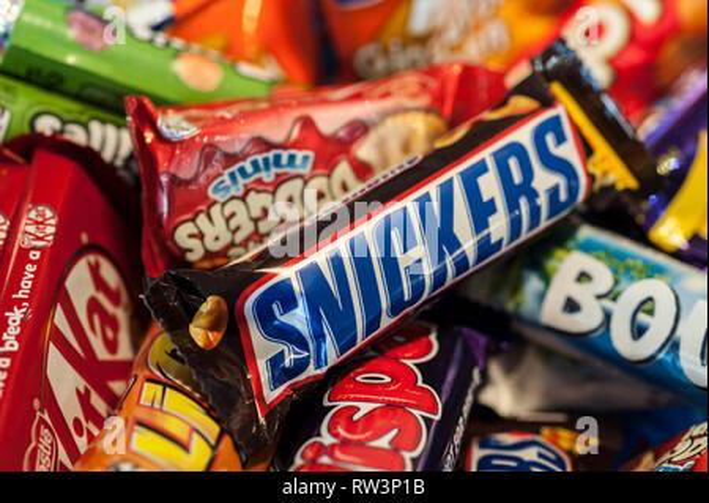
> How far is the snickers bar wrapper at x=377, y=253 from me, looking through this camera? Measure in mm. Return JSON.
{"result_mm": 221}
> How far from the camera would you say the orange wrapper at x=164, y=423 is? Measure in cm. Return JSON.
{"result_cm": 21.0}
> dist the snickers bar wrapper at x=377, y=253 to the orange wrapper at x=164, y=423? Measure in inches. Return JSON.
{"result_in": 2.3}
